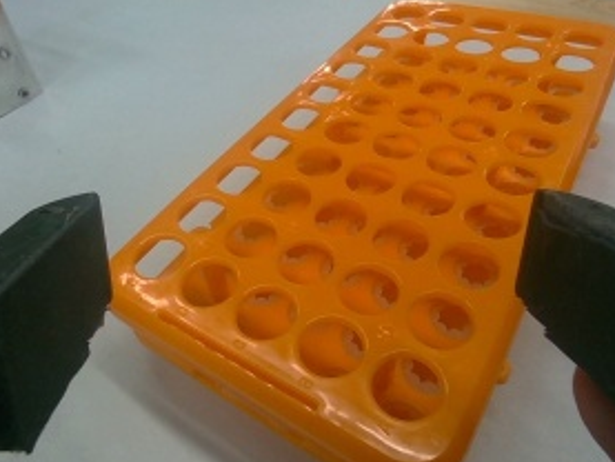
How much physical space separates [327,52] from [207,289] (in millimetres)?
251

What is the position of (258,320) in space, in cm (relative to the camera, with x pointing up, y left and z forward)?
(-2.7, 1.5, 14.6)

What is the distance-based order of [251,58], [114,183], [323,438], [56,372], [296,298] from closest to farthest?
[56,372] → [323,438] → [296,298] → [114,183] → [251,58]

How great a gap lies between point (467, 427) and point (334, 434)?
3.3 cm

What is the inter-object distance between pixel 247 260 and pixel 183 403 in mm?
63

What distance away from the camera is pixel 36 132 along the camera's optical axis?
31.2cm

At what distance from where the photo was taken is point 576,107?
0.656ft

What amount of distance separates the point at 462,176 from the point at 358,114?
56 millimetres

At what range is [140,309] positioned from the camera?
0.150 metres

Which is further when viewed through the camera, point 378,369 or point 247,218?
point 247,218

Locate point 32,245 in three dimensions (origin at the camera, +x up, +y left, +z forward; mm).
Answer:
(-2, 43, 72)

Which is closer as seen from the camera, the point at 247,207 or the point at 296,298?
the point at 296,298

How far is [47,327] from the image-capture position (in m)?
0.072

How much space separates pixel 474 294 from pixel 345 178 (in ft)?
0.209

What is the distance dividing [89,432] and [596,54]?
0.268 m

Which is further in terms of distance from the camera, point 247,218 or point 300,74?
point 300,74

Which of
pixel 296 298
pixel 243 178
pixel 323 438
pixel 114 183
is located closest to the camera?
pixel 323 438

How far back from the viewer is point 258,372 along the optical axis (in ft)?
0.438

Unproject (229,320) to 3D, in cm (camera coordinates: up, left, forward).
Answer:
(-2.7, 2.3, 14.3)

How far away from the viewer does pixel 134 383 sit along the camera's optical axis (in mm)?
184

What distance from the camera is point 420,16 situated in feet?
0.902

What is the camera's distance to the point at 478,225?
0.167m

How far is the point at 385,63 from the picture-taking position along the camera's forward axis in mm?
237
